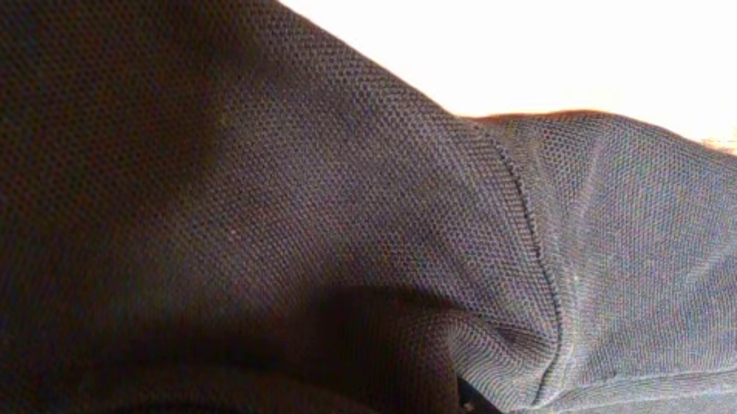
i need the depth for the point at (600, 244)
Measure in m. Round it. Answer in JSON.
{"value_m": 0.12}
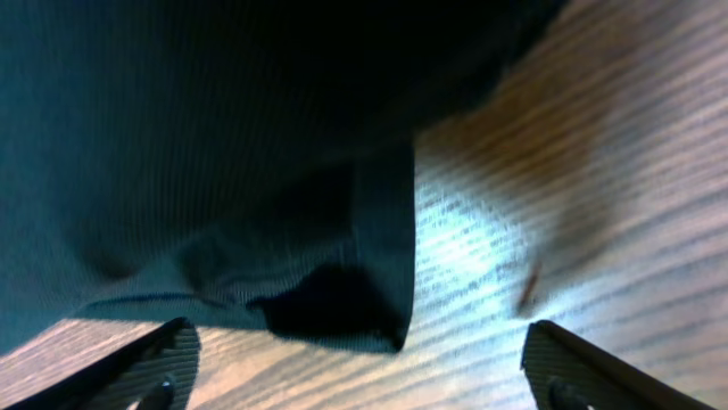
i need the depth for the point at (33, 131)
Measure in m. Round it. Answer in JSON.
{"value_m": 0.09}
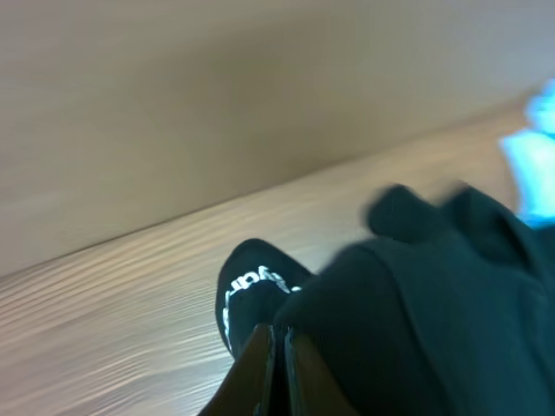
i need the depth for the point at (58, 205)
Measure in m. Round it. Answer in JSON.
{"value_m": 0.35}
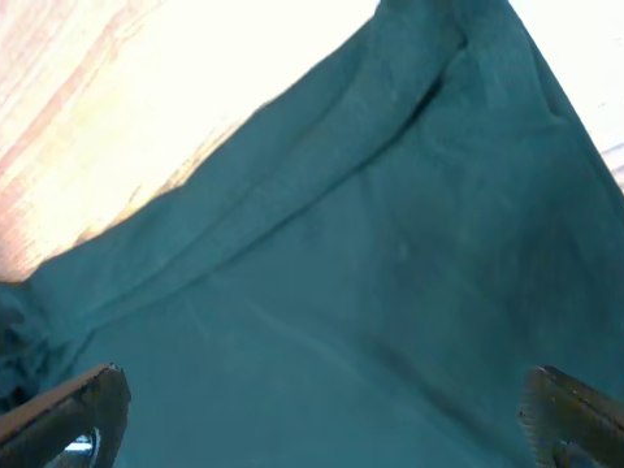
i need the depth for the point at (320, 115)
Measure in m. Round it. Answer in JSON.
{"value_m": 0.24}
